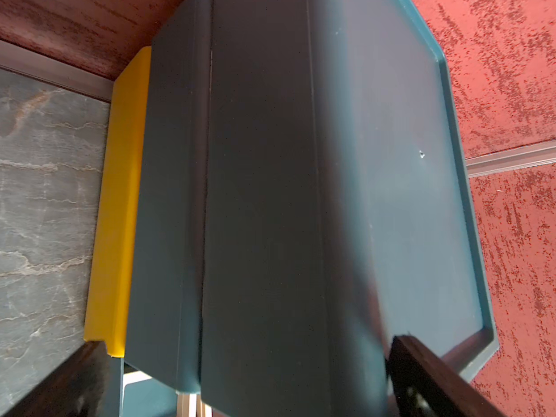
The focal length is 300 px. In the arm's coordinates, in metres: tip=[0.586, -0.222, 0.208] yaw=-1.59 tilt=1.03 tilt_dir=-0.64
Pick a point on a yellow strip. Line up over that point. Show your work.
Yellow strip: pixel (107, 304)
Going straight down, the gripper lands at: (70, 313)
Gap right in the picture ≈ 0.006 m
Gap up in the picture ≈ 0.007 m
Picture right, in the arm's axes = (cos(yaw), sin(yaw)) = (cos(-1.59), sin(-1.59)) = (-0.019, -1.000)
Picture up, in the arm's axes = (-sin(yaw), cos(yaw)) = (1.000, -0.019)
Move = gap right * picture right + gap up * picture up = 0.006 * (-0.019, -1.000) + 0.007 * (1.000, -0.019) = (0.007, -0.006) m
New position = tip + move = (0.586, -0.222) + (0.007, -0.006) = (0.593, -0.228) m
Length of the move = sqrt(0.007^2 + (-0.006)^2) = 0.009 m
Lined up to begin with (within 0.02 m)? 0.009 < 0.02, so yes
